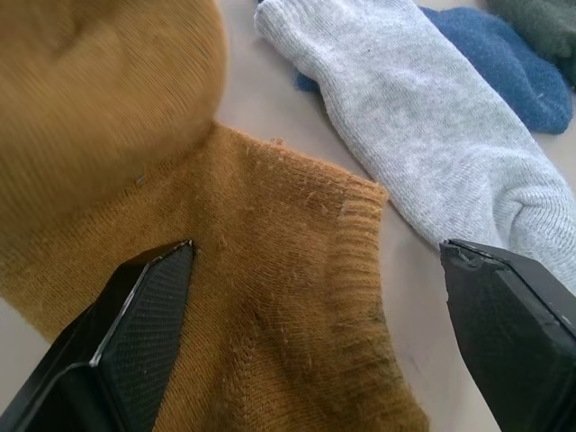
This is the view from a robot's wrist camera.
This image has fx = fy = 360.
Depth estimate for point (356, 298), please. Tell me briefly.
The camera sees point (356, 298) at a depth of 8.6 cm.
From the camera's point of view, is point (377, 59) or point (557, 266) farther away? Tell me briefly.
Looking at point (557, 266) and point (377, 59), the one further back is point (377, 59).
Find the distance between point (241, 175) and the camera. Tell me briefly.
Point (241, 175) sits 10.6 cm from the camera.
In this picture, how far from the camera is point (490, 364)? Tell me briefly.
Point (490, 364) lies at roughly 7.1 cm from the camera.
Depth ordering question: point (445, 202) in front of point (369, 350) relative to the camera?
No
